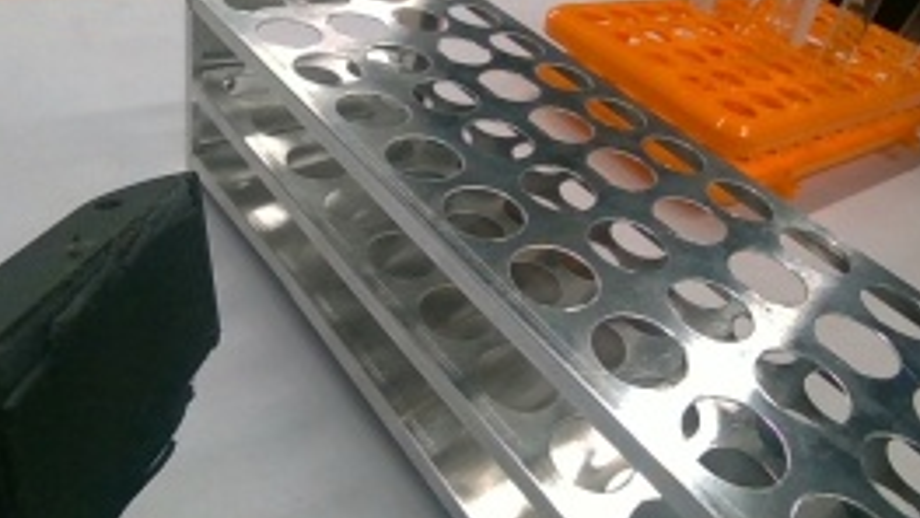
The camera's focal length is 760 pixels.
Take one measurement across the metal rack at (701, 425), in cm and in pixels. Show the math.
Actual size ≈ 11.8 cm
Opposite edges: (445, 503), (688, 144)
Size in the image = √((688 − 445)² + (503 − 144)²) = 434 px
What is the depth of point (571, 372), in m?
0.134
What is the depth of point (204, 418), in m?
0.191
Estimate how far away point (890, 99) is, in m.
0.381
